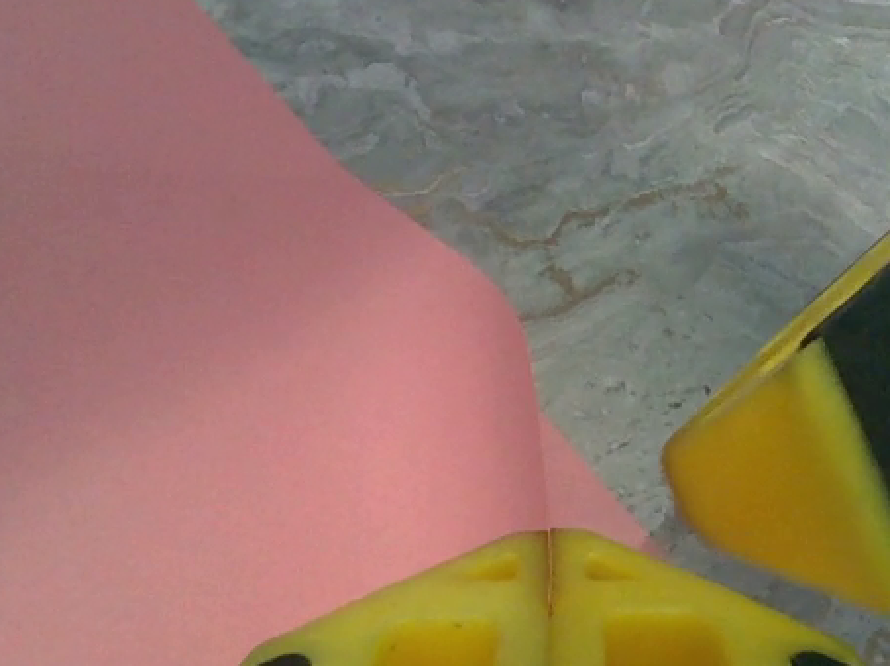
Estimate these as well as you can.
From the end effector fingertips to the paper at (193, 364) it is 3 inches.
